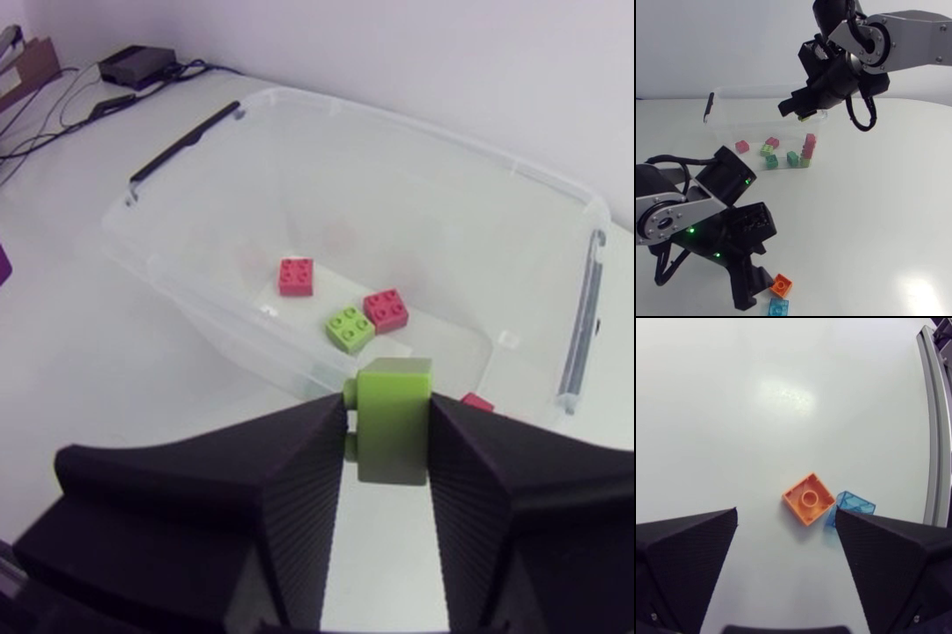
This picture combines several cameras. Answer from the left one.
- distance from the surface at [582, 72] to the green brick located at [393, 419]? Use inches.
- 19.0 inches
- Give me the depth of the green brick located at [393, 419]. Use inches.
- 3.8 inches
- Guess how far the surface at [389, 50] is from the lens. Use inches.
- 19.1 inches
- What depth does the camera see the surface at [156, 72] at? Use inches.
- 28.9 inches
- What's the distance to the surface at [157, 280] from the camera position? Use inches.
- 7.9 inches
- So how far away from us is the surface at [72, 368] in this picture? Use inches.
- 14.7 inches
